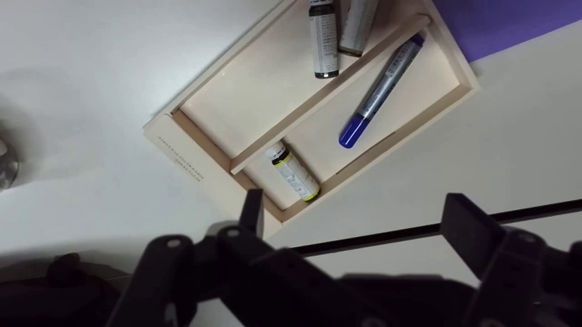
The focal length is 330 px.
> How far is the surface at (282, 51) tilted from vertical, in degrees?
87
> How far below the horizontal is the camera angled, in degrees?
66
